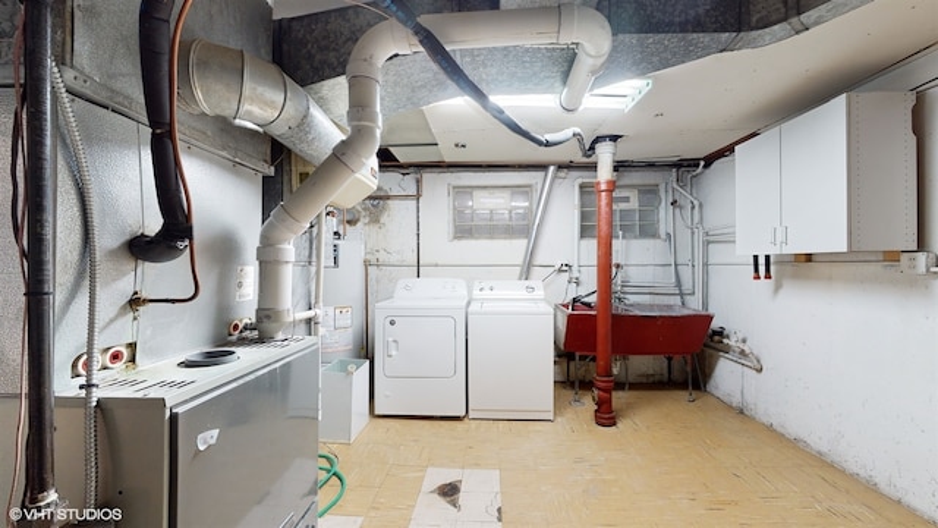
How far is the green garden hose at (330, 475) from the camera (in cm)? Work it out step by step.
Opposite edges: (325, 451), (324, 516)
Real span ~ 37.0 cm
Span in the image = sqrt((325 - 324)**2 + (516 - 451)**2) = 65 px
Focal length ~ 360 px
Distance = focal length * real span / span in the image = 360 * 37.0 / 65 = 204.9 cm
